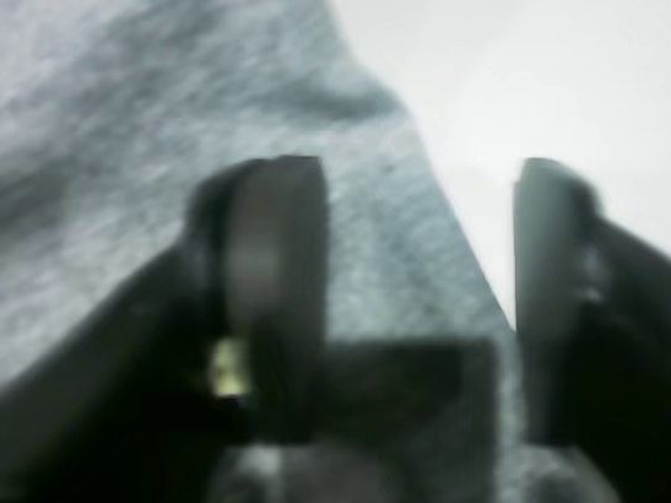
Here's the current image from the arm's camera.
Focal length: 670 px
### What's the straight distance from pixel (84, 394) over to pixel (232, 277) in millimetres? Roughly is fine. Say it as you would aloud.
twenty-three millimetres

### Which sits further from the lens, pixel (467, 60) or pixel (232, 277)?
pixel (467, 60)

### How far from the camera would you say pixel (84, 394) is in millimetres? Roughly is fine. Say it as you would aloud.
seventy millimetres

### What's the range from the camera to pixel (631, 158) in millimetres? Roughly is fine. Say it as you would aloud.
one hundred nine millimetres

